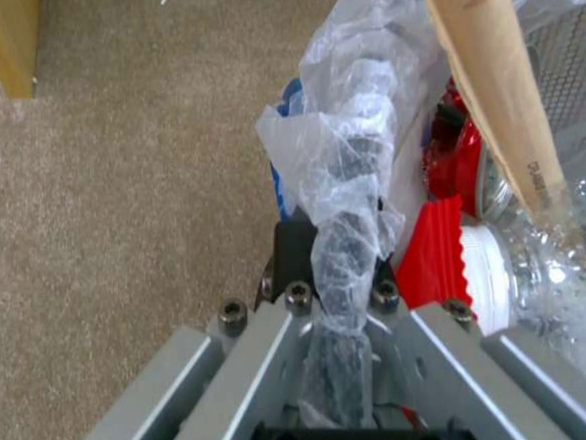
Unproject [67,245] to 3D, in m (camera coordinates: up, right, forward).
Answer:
(-0.021, -0.247, 0.356)

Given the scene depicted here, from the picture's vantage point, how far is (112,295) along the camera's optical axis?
35.5 centimetres

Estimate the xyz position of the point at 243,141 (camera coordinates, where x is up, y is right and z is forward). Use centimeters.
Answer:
(8.3, -6.9, 46.3)

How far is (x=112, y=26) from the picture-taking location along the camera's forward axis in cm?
45.3

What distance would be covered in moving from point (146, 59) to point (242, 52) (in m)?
0.14

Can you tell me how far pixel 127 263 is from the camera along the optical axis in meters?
0.37

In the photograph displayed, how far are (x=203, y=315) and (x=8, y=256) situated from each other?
0.671ft

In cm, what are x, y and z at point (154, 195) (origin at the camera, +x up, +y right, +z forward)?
(2.2, -17.0, 40.2)

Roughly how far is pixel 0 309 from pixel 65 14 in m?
0.30

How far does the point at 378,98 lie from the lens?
12.7cm

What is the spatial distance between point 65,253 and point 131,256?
66 mm

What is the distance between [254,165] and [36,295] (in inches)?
10.59

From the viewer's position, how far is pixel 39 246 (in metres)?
0.35

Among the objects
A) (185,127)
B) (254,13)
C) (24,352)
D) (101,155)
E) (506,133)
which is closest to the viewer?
(506,133)

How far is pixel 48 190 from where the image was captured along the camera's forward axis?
1.203ft

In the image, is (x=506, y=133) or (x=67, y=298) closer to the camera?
(x=506, y=133)

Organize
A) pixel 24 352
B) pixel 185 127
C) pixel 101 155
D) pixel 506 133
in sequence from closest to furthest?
pixel 506 133 → pixel 24 352 → pixel 101 155 → pixel 185 127

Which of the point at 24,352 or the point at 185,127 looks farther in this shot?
the point at 185,127

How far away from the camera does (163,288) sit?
373mm

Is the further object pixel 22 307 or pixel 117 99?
pixel 117 99

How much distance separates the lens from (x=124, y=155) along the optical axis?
1.328 feet

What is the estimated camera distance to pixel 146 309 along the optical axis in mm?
361

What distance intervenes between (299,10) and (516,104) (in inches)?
21.40
